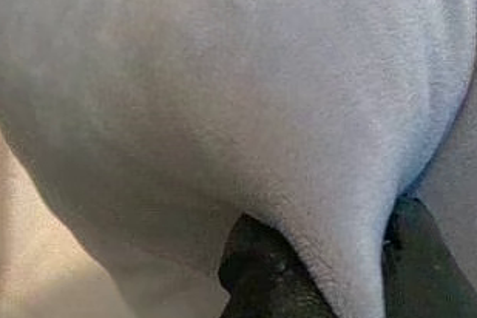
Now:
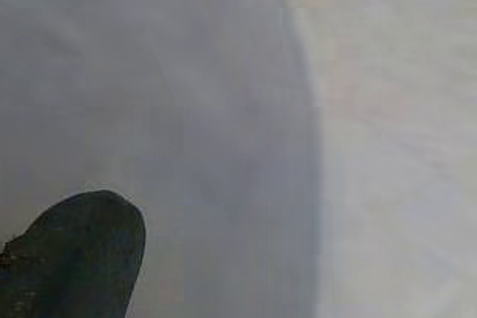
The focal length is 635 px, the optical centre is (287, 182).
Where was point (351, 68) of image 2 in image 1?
hidden
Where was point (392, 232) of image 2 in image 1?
hidden
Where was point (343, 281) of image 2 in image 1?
out of view
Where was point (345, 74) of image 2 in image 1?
hidden
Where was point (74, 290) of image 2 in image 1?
on the gripper
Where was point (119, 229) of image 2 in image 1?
on the gripper
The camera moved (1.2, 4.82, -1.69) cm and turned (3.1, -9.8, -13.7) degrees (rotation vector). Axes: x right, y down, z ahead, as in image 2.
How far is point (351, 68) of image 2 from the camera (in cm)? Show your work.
Match in image 1: hidden, so can't triangulate
Depth by eye: about 62.8 cm
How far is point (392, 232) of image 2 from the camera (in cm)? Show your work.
Match in image 1: hidden, so can't triangulate
Depth by eye: about 42.5 cm
